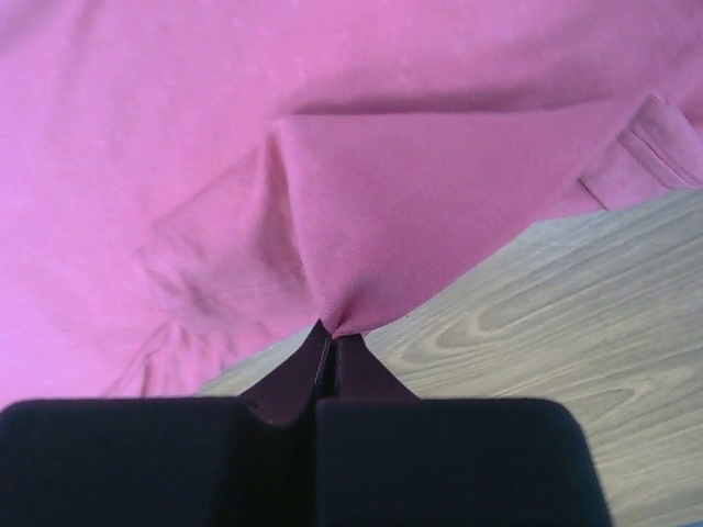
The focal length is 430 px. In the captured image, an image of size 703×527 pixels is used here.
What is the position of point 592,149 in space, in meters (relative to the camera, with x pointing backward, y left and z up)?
(-0.167, -0.093, 0.045)

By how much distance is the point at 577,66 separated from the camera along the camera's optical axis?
0.164 m

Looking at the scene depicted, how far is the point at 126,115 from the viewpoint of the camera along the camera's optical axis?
192mm

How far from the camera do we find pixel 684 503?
0.837 ft

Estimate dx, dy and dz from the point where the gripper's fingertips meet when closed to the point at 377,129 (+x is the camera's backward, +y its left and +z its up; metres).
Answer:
(-0.031, -0.016, 0.077)

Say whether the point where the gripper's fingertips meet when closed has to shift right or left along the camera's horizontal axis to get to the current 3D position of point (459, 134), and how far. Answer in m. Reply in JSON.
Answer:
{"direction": "right", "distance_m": 0.048}

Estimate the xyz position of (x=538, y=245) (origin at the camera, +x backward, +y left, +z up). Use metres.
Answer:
(-0.196, -0.084, 0.009)

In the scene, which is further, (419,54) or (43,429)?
(419,54)

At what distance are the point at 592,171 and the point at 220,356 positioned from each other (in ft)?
0.664

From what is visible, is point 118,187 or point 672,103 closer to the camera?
point 672,103

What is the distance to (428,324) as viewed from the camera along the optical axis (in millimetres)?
222

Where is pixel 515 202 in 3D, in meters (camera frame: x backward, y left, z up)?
(-0.168, -0.063, 0.025)

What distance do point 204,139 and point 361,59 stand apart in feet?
0.255

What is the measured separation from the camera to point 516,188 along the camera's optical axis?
168 mm

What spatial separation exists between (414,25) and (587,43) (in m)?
0.065

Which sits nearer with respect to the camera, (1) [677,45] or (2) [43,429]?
(2) [43,429]

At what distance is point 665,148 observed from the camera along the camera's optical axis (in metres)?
0.165

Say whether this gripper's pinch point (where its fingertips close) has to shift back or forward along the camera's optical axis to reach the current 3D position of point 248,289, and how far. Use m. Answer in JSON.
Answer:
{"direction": "forward", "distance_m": 0.062}

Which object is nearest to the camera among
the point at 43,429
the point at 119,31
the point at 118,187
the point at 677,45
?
the point at 43,429

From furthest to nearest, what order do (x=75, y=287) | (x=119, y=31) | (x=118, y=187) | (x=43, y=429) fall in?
(x=75, y=287), (x=118, y=187), (x=119, y=31), (x=43, y=429)

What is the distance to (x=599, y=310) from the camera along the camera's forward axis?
20.7 centimetres

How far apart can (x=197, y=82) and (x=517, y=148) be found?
0.446 feet

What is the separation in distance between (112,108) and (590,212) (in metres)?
0.214

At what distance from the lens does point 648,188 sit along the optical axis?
6.79 inches

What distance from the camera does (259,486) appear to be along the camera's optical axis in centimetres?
4.7

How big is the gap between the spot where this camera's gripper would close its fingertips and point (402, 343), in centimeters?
8.8

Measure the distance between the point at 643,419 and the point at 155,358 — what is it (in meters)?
0.274
